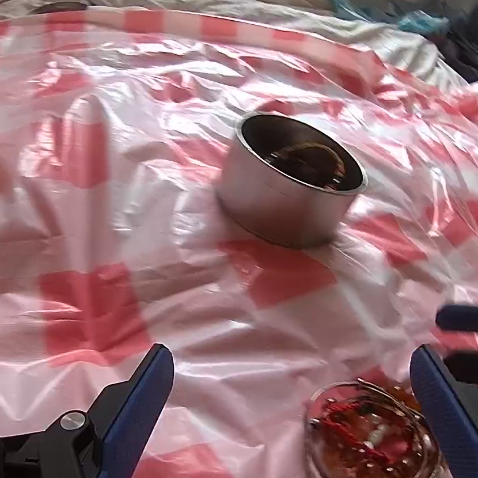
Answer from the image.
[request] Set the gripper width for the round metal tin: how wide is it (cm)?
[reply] 8.6 cm.
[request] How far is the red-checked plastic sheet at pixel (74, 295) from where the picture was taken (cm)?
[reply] 15.6 cm.
